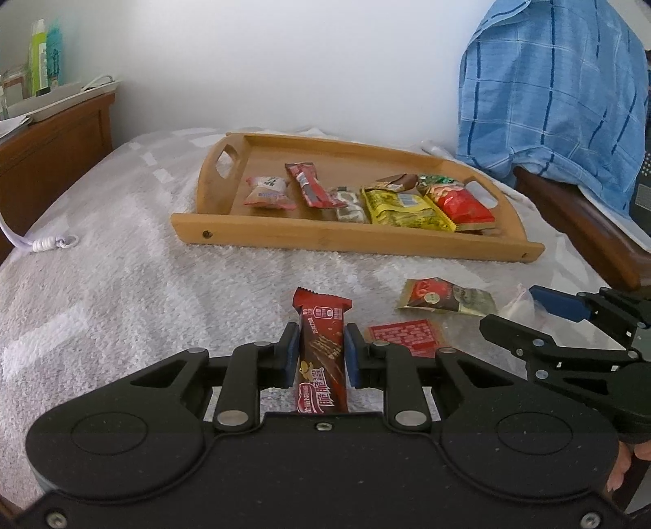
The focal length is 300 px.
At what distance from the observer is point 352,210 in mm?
267

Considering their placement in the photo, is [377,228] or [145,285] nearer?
[145,285]

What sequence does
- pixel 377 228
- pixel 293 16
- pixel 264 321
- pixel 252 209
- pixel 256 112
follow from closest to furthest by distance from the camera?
pixel 264 321 < pixel 377 228 < pixel 252 209 < pixel 293 16 < pixel 256 112

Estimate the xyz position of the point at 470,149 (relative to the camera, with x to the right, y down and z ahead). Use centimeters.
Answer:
(36.7, -26.9, 66.7)

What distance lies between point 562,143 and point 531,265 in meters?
0.473

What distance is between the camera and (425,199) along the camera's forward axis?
1.059ft

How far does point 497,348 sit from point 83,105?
0.691 meters

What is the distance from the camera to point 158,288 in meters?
0.199

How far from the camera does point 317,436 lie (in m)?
0.055

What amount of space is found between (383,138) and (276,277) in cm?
59.2

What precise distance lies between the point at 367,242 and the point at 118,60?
0.704 metres

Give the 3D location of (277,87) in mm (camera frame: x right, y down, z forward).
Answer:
(-104, -375, 593)

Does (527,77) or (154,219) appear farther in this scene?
(527,77)

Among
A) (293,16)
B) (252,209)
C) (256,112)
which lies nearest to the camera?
(252,209)

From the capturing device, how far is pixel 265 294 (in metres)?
0.212

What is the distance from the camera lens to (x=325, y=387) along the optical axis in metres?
0.130

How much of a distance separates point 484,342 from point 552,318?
10.7 cm

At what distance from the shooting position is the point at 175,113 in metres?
0.582

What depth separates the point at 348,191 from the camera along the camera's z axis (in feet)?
1.000

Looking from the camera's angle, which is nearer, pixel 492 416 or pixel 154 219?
pixel 492 416

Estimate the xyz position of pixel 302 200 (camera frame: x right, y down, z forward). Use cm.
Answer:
(-2.1, -5.6, 29.5)

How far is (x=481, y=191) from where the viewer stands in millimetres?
393

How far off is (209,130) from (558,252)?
0.669 m
